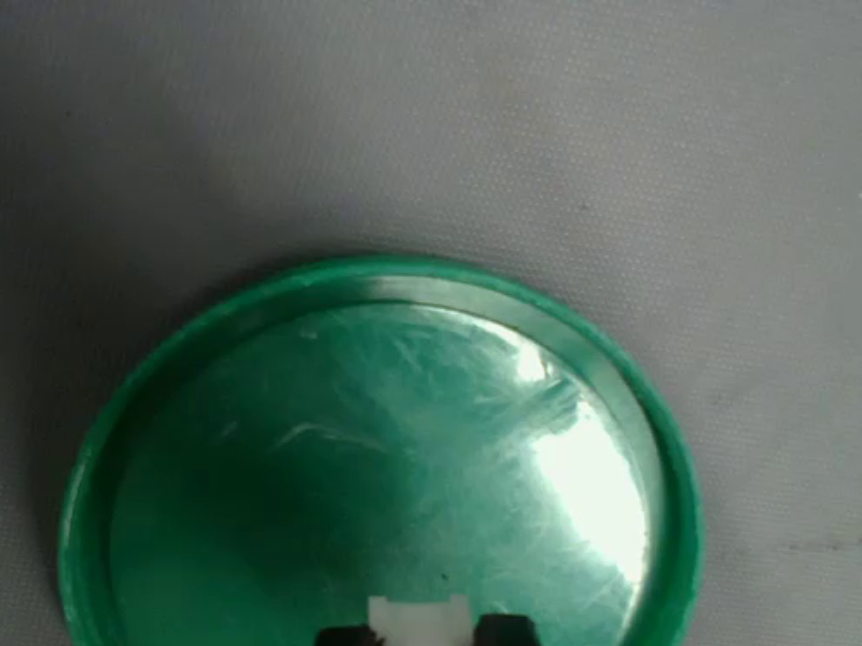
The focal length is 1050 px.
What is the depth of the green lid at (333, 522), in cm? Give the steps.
Actual size ≈ 8.5 cm
Opposite edges: (61, 566), (690, 465)
Size in the image = √((690 − 61)² + (566 − 465)²) = 637 px
Distance from the camera = focal length × actual size ÷ size in the image = 1050 × 8.5 ÷ 637 = 14.0 cm
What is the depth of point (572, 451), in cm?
14.2
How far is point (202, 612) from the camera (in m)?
0.147
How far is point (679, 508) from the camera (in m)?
0.145
